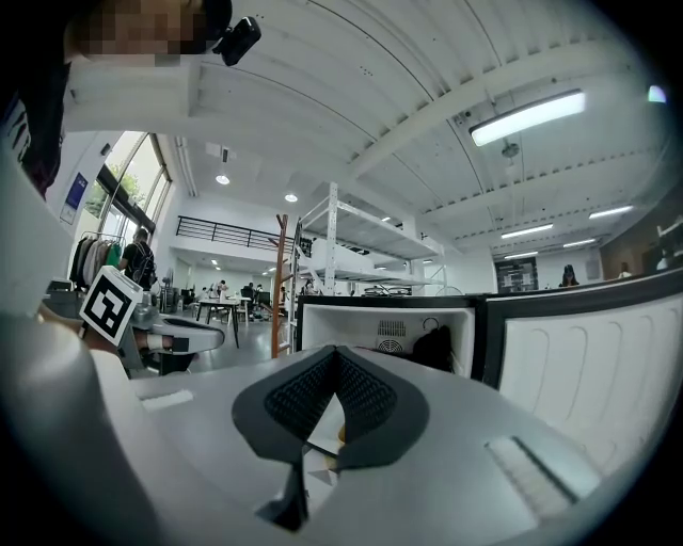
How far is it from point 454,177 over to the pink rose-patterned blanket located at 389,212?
The camera can't see the pink rose-patterned blanket from here.
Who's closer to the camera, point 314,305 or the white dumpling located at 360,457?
No white dumpling in view, so I can't say.
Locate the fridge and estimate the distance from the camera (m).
383,321, 0.502 m
